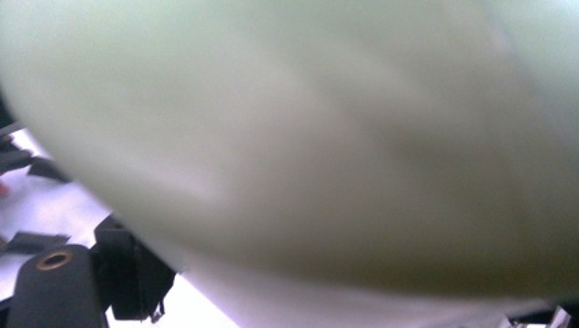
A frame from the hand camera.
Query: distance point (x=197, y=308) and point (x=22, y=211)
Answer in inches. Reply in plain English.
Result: Measured in 3D, the distance from point (x=197, y=308) to point (x=22, y=211) is 8.6 in.
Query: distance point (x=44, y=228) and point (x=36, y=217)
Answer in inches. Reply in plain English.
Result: Measured in 3D, the distance from point (x=44, y=228) to point (x=36, y=217) is 0.7 in.
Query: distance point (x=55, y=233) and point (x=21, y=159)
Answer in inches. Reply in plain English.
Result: Measured in 3D, the distance from point (x=55, y=233) to point (x=21, y=159) is 3.3 in.
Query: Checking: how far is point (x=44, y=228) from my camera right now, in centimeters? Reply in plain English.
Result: Point (x=44, y=228) lies at roughly 29.8 cm from the camera.
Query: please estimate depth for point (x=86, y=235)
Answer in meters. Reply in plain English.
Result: Measured from the camera, point (x=86, y=235) is 0.296 m away.
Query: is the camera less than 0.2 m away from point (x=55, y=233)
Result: No.
